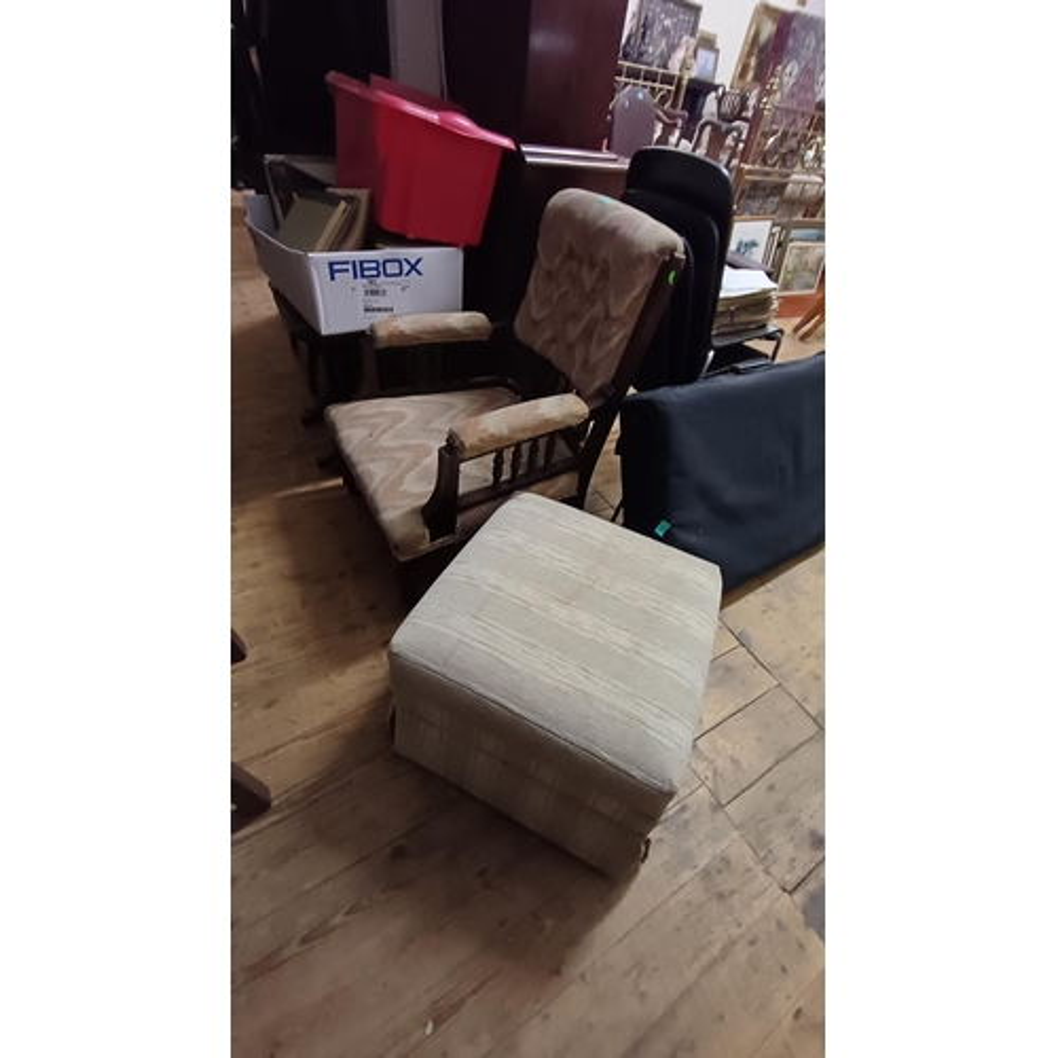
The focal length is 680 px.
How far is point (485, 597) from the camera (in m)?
1.11
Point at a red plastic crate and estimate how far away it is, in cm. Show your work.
Pixel: (415, 163)
Opposite edges: (326, 79), (485, 214)
Size in the image = sqrt((485 - 326)^2 + (214 - 79)^2) = 209 px
True size: about 49.4 cm
Distance = focal length * true size / size in the image = 680 * 49.4 / 209 = 160.7 cm
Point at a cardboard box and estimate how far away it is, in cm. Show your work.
Pixel: (356, 278)
Opposite edges: (259, 259), (462, 297)
Size in the image = sqrt((462 - 259)^2 + (297 - 259)^2) = 207 px
True size: about 51.0 cm
Distance = focal length * true size / size in the image = 680 * 51.0 / 207 = 167.5 cm
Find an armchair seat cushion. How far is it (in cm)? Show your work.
Pixel: (413, 460)
Opposite edges: (335, 443), (576, 487)
Size in the image = sqrt((576 - 335)^2 + (487 - 443)^2) = 245 px
True size: about 51.7 cm
Distance = focal length * true size / size in the image = 680 * 51.7 / 245 = 143.5 cm
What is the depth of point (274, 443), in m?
1.92
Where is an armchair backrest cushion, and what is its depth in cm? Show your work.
Pixel: (591, 284)
Opposite edges: (566, 375), (614, 202)
Size in the image = sqrt((614 - 566)^2 + (375 - 202)^2) = 180 px
True size: about 37.9 cm
Distance = focal length * true size / size in the image = 680 * 37.9 / 180 = 143.2 cm
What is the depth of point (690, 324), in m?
1.63
